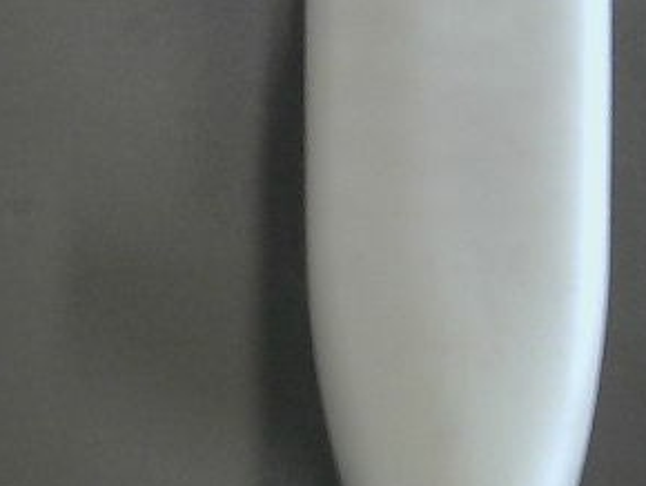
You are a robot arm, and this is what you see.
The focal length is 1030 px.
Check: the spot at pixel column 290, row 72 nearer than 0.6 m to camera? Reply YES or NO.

YES

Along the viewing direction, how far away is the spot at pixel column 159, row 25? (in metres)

I'd say 0.233 m.

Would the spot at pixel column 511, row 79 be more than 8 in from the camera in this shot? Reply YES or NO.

NO

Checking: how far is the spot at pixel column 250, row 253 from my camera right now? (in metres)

0.233 m.

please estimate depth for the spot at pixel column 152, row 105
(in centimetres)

The depth is 23.3 cm.

